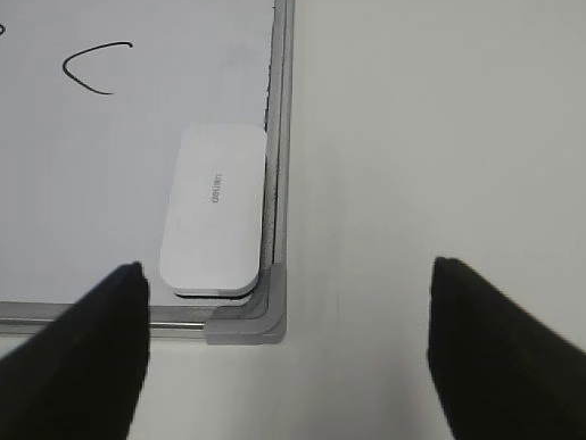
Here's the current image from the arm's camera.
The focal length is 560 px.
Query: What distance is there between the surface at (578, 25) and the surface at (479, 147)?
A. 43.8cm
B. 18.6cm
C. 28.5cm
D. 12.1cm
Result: B
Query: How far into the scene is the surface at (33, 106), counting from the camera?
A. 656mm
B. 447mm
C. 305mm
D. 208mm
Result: B
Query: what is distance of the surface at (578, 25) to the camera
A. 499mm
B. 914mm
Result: A
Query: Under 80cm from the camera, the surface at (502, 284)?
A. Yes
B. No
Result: A
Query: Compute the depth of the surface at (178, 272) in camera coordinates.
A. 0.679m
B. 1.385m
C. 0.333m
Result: C
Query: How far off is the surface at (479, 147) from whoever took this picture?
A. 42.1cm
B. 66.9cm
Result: A
